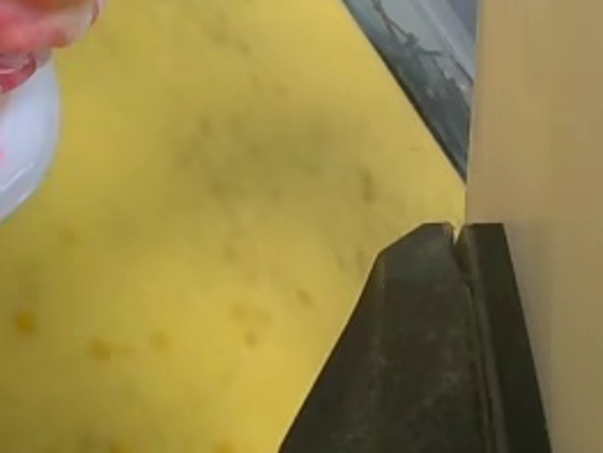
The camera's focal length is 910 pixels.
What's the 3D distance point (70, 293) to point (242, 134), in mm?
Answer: 106 millimetres
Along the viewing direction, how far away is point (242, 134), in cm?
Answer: 29.3 centimetres
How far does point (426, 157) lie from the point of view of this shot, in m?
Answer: 0.401 metres
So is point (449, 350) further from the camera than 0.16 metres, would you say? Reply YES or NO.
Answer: NO
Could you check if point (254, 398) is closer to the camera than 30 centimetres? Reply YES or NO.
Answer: YES
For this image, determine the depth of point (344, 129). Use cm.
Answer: 35.1 centimetres
